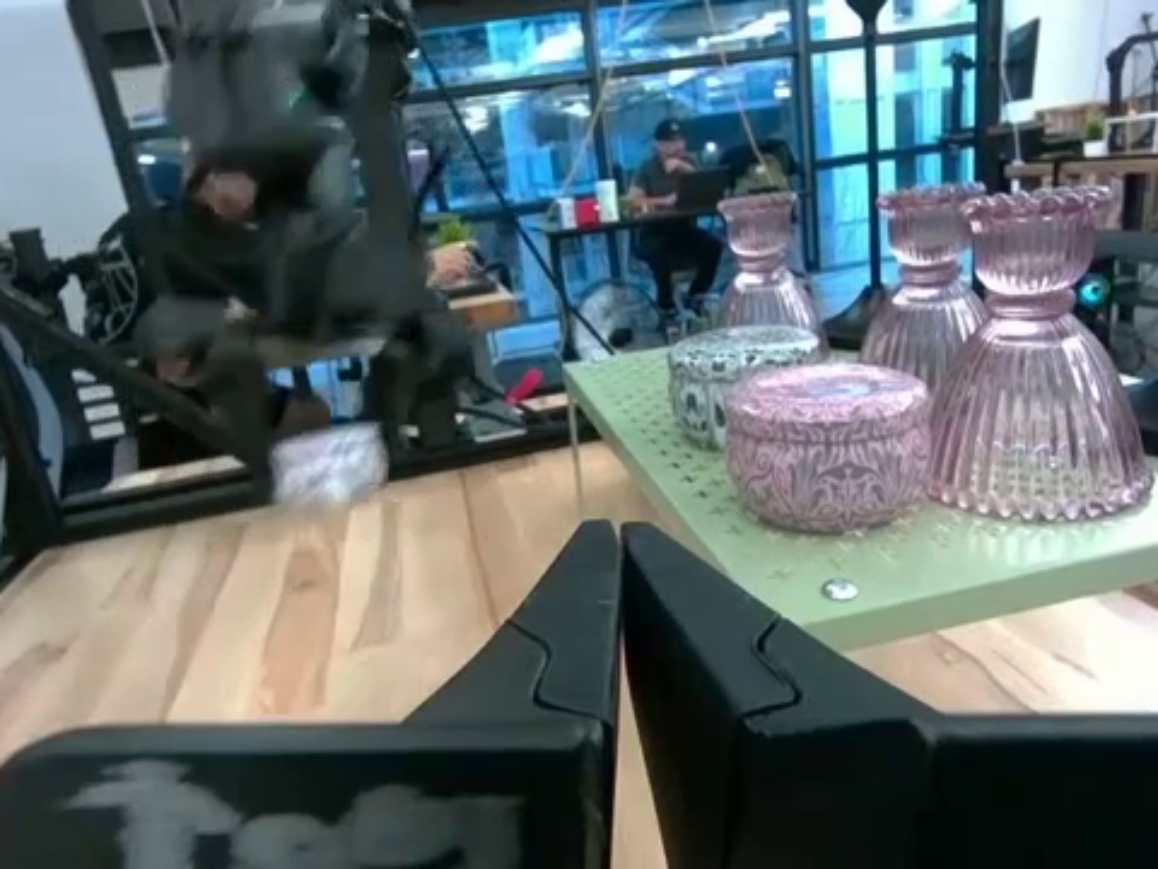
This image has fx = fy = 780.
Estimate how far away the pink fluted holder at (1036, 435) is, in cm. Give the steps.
Physical size ≈ 9.7 cm
Edge pixels: (1001, 195), (1046, 520)
Apparent size = √((1046 - 1001)² + (520 - 195)²) = 328 px
Distance = focal length × physical size / apparent size = 780 × 9.7 / 328 = 23.1 cm
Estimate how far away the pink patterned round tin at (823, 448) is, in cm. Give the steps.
Physical size ≈ 6.2 cm
Edge pixels: (727, 448), (930, 448)
Apparent size = 930 - 727 = 203 px
Distance = focal length × physical size / apparent size = 780 × 6.2 / 203 = 23.8 cm
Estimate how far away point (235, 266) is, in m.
0.395
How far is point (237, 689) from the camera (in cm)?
44.6
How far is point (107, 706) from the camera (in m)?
0.444
